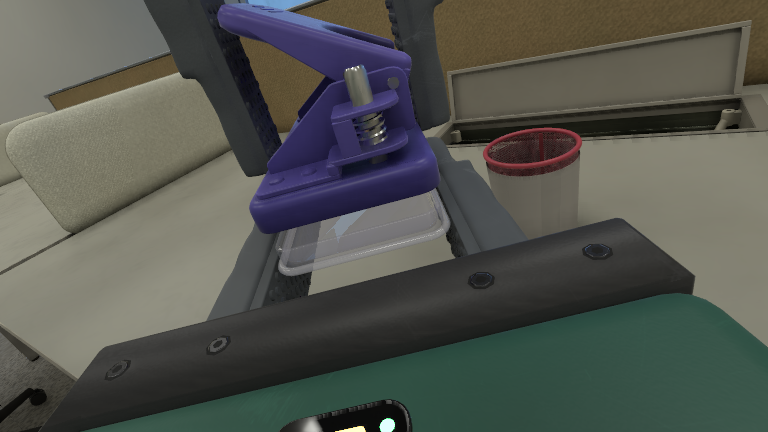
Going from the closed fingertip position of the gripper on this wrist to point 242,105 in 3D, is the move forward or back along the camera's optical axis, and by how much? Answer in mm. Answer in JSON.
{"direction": "back", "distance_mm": 61}

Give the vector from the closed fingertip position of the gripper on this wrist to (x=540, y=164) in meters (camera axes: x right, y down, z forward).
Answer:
(0.143, -0.026, 0.145)

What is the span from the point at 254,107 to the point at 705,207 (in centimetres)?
43.4

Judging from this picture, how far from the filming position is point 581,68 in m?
0.637

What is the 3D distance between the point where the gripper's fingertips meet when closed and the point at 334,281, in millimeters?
267

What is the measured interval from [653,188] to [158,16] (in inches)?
18.89

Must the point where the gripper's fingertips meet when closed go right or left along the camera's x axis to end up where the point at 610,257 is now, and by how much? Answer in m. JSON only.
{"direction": "right", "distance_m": 0.046}

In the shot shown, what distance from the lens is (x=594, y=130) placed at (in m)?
0.675

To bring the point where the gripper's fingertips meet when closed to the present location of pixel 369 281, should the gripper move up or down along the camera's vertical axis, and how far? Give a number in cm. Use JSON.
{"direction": "down", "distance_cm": 3.1}

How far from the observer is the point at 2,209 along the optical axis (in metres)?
1.269

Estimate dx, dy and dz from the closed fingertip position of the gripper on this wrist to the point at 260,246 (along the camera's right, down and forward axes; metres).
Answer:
(-0.032, 0.028, -0.060)

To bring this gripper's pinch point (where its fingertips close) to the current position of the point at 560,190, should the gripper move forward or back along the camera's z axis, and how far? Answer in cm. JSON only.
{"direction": "forward", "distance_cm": 16.0}

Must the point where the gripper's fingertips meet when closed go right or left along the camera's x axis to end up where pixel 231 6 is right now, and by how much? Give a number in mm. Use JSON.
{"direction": "left", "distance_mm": 31}

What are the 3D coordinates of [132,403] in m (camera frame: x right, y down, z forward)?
(-0.043, 0.032, 0.065)

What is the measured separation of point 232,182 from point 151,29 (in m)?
3.657

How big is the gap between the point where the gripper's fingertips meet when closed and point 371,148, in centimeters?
8.6

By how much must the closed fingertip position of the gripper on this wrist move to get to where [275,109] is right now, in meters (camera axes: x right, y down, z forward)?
(-0.311, -0.295, 0.941)

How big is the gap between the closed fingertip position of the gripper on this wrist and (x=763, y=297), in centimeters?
30.6

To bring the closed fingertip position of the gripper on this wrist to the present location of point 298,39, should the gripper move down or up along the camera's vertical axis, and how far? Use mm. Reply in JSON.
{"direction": "up", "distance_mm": 28}

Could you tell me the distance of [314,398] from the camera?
0.055m
